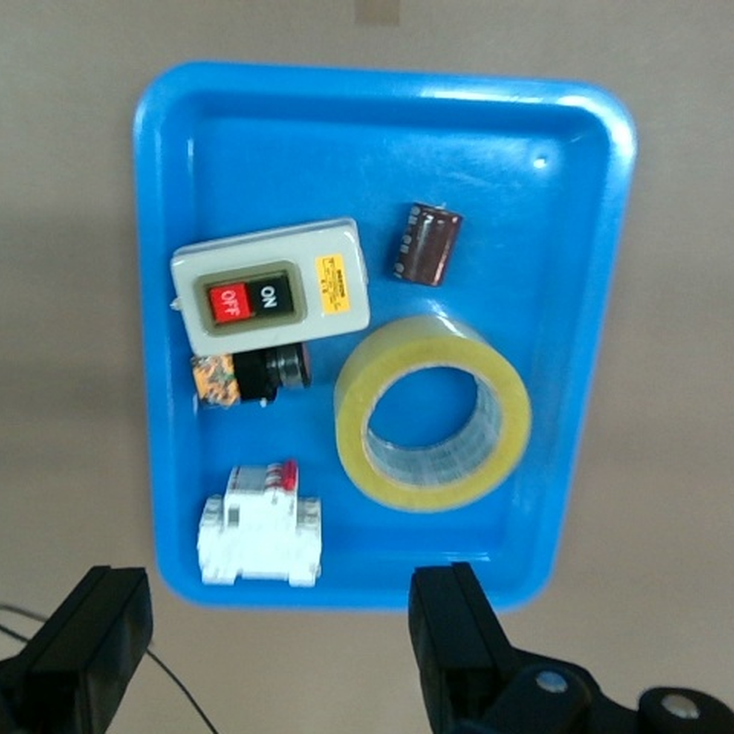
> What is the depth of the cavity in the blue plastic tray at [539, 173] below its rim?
29 mm.
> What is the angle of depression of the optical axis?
71 deg.
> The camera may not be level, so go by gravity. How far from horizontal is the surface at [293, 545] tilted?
3 deg.
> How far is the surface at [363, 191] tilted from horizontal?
0 deg.
